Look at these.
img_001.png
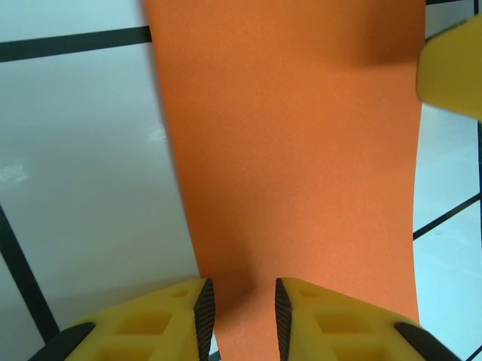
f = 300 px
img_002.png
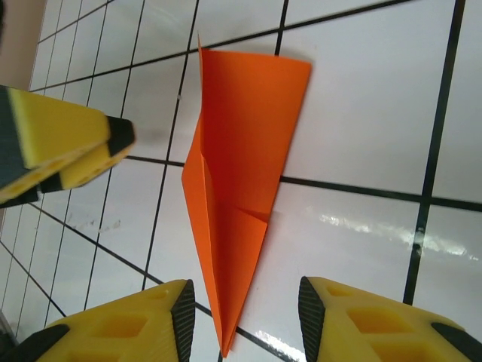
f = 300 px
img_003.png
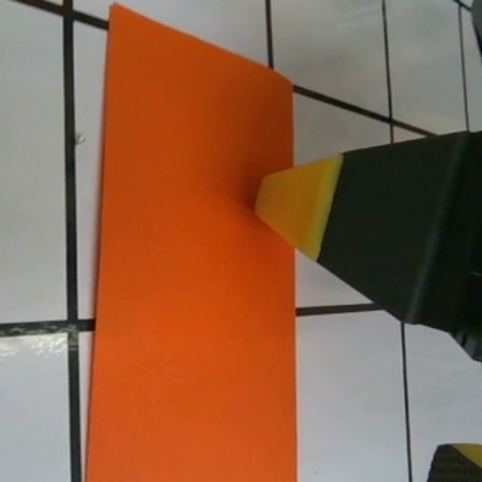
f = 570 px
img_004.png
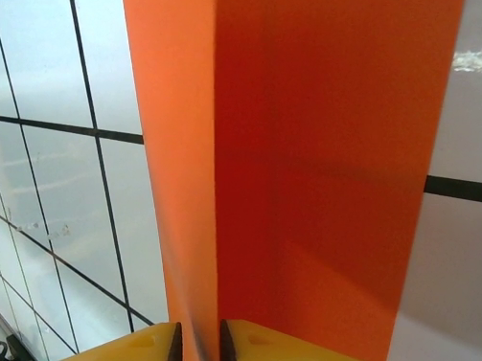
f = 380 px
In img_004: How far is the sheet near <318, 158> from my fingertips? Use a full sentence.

The distance separating the sheet near <318, 158> from the fingertips is 0.054m.

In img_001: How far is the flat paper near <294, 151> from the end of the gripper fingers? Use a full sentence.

From the fingertips, the distance to the flat paper near <294, 151> comes to 0.049m.

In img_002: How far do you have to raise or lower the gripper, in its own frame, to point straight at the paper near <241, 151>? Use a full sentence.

The vertical component of the paper near <241, 151>'s offset from the gripper axis, in the wrist image, is 0.004m up.

